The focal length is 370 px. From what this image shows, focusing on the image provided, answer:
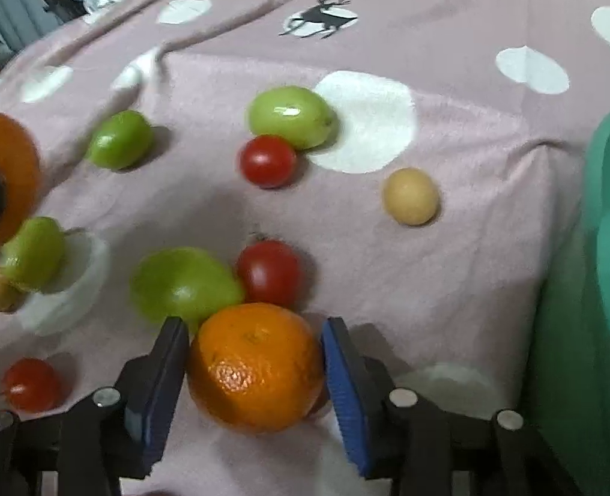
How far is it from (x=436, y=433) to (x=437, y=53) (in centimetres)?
27.7

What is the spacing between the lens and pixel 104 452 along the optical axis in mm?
58

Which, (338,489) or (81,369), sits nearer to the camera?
(338,489)

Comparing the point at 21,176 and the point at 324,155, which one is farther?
the point at 324,155

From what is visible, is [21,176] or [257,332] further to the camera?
[257,332]

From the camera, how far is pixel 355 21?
294 millimetres

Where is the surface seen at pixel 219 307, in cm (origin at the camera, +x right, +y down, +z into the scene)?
(-3.2, 2.2, 13.3)

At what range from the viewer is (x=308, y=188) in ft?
0.638

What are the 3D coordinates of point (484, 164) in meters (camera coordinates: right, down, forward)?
(0.090, -0.040, 0.164)

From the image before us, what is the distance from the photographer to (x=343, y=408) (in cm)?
9.0

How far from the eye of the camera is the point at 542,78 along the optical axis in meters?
0.226

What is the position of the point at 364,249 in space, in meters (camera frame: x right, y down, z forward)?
(0.028, 0.001, 0.168)

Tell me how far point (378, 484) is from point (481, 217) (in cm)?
11.8

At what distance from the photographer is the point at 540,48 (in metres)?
0.247

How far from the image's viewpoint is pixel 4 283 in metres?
0.160

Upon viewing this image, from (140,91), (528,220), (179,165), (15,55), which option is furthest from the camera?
(15,55)

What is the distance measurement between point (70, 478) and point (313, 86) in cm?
21.8

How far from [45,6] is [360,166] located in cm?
148.4

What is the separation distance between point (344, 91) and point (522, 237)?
129 mm

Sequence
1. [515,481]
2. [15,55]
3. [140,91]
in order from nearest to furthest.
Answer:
[515,481] < [140,91] < [15,55]

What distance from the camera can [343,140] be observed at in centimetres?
20.8

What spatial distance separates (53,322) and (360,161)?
19.4 centimetres

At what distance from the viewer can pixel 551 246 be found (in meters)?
0.124
